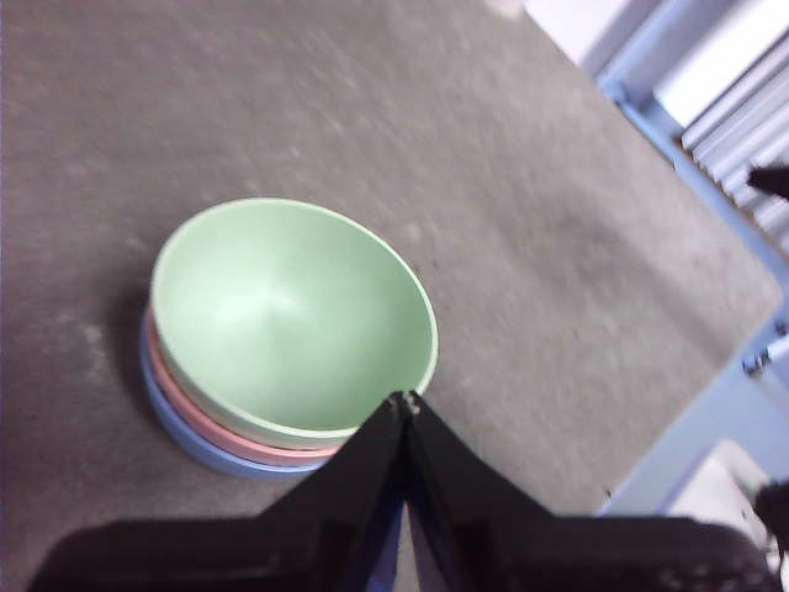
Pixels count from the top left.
The blue bowl at pixel (210, 454) lies to the gripper's left.
In the gripper's camera frame, the direction toward the blue bowl at pixel (210, 454) is down.
The along-axis distance from the fingertips to the blue bowl at pixel (210, 454) works out to 0.124 m.
